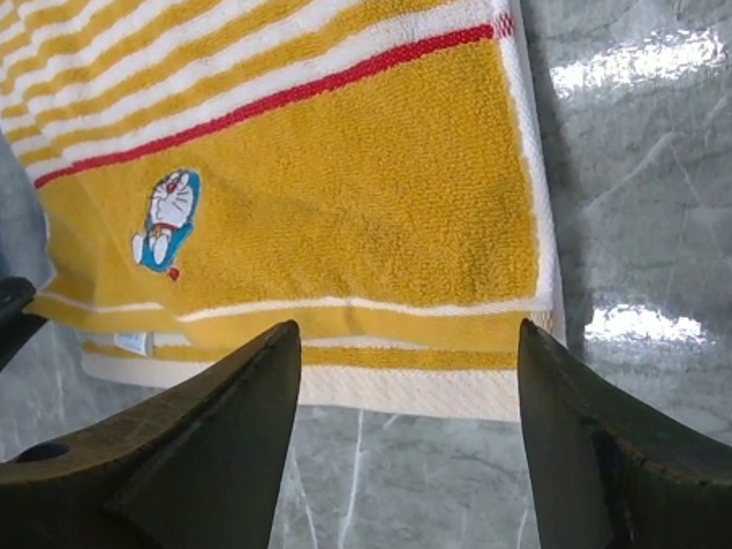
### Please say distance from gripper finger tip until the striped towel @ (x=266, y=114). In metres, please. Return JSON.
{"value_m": 0.123}

